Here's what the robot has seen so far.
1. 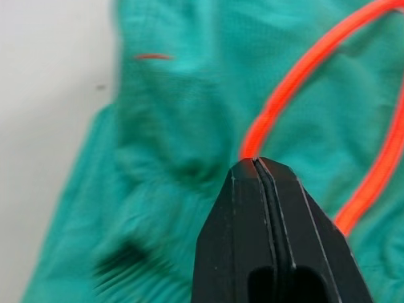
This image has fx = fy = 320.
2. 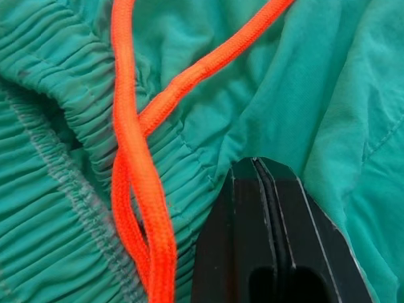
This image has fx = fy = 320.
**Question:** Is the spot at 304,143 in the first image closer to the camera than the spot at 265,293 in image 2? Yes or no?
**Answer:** no

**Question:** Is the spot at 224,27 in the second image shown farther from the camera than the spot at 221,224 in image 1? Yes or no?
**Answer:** yes

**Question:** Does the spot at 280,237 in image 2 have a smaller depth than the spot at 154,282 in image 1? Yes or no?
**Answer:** yes

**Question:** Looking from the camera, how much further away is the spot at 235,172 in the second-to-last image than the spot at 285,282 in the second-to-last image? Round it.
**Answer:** about 0.02 meters

